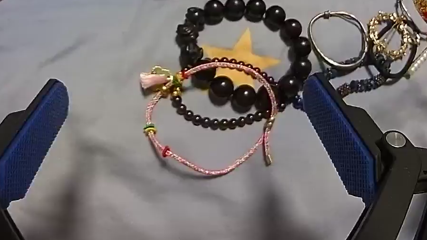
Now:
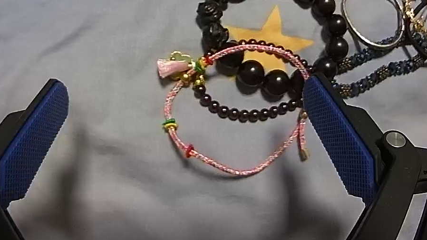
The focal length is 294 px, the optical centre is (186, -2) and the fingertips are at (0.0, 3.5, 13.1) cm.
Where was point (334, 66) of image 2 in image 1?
[296, 83]
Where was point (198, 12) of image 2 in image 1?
[177, 33]
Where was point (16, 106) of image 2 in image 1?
[16, 107]
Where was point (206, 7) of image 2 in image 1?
[184, 29]
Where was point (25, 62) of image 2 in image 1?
[24, 73]
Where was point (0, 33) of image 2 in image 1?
[1, 45]
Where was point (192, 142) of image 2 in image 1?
[168, 144]
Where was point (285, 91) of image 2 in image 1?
[252, 104]
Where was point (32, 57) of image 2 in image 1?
[30, 68]
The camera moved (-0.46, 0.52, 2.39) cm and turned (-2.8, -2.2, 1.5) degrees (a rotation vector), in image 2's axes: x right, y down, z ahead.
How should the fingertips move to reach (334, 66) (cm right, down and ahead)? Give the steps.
Same point in image 1: (296, 83)
Lens distortion: too large to triangulate
Estimated depth ≈ 14.4 cm
Right of the camera ≈ 8.1 cm
Down from the camera ≈ 3.8 cm
From the fingertips = (right, down, depth) − fingertips = (8.1, 3.8, 14.4) − (0.0, 3.5, 13.1) = (8.1, 0.3, 1.3) cm
If I closed now, would that point be between the fingertips? no
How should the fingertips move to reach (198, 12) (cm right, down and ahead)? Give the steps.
Same point in image 1: (177, 33)
Lens distortion: small
Without the rotation = (177, 33) rotated by (2.8, 2.2, -1.5) degrees = (189, 19)
Parallax in x = 189 − 198 = -9 px, too small to triangulate
Estimated depth ≈ 16.7 cm
Right of the camera = (x − centre x) × depth ÷ focal length = (198 − 186) × 16.7 ÷ 294 = 0.7 cm
Down from the camera = (y − centre y) × depth ÷ focal length = (12 − (-2)) × 16.7 ÷ 294 = 0.8 cm
From the fingertips = (right, down, depth) − fingertips = (0.7, 0.8, 16.7) − (0.0, 3.5, 13.1) = (0.7, -2.7, 3.6) cm
If I closed now, would that point be between the fingertips? no
